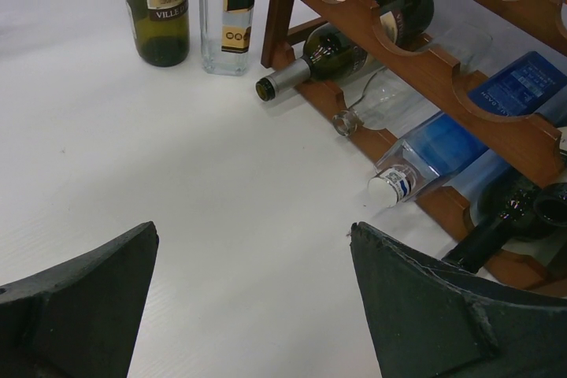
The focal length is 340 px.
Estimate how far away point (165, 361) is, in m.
0.28
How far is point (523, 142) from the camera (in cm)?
26.6
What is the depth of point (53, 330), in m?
0.07
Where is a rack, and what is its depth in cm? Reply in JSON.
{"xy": [521, 137], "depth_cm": 26.7}
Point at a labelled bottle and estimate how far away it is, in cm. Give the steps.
Location: (220, 35)
Opposite edges: (201, 37), (250, 37)
Size in the image = 250 - 201 = 49 px
Real size: about 6.1 cm
Distance = focal length * real size / size in the image = 340 * 6.1 / 49 = 42.3 cm
